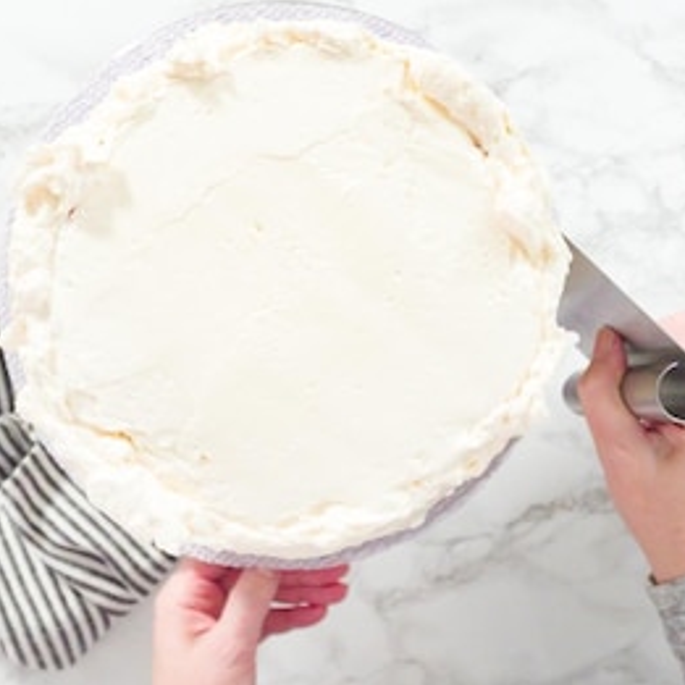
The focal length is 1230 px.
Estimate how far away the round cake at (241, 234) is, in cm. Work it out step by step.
Endpoints: (0, 294), (559, 294)
Physical span ≈ 26.3 cm
Apparent span = 559 - 0 = 559 px
Depth = focal length · physical span / apparent span = 1230 · 26.3 / 559 = 57.9 cm
